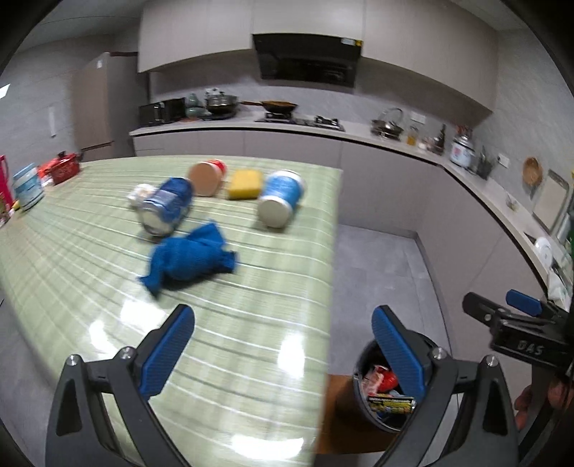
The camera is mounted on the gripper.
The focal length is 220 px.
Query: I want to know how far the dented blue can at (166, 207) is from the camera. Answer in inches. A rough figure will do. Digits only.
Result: 11
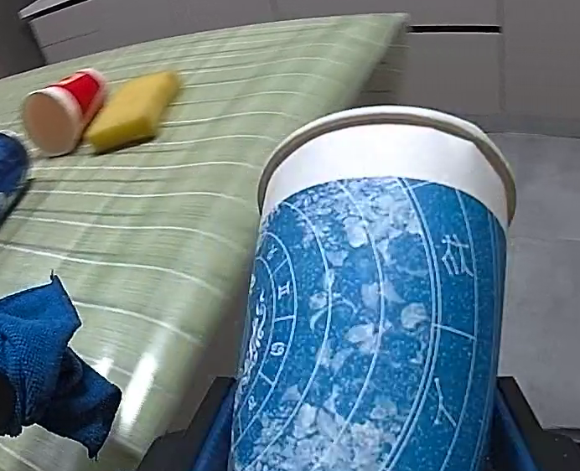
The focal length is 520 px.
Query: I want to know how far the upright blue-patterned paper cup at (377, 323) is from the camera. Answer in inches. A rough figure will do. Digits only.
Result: 3
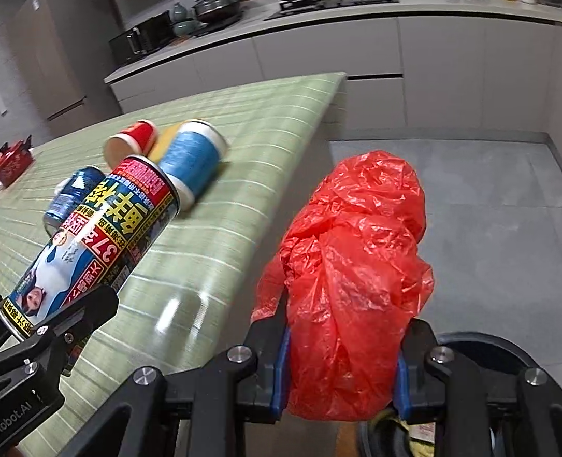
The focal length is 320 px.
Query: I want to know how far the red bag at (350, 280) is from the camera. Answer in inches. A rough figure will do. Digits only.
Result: 4
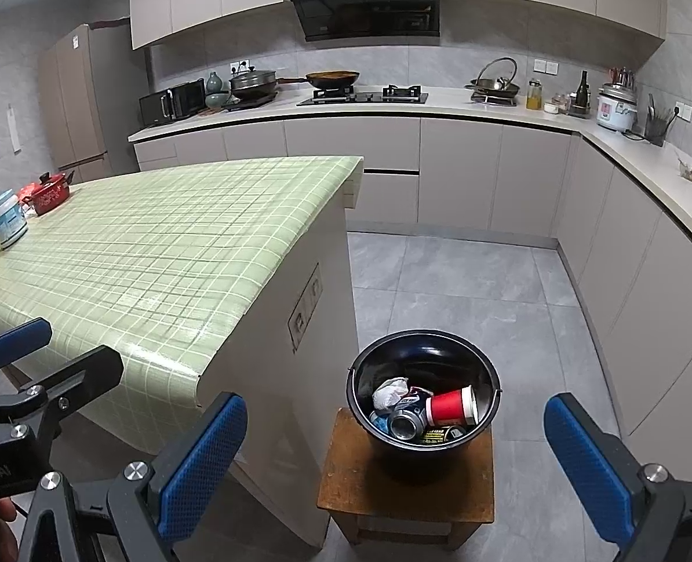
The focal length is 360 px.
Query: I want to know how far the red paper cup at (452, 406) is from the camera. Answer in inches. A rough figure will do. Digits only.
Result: 21
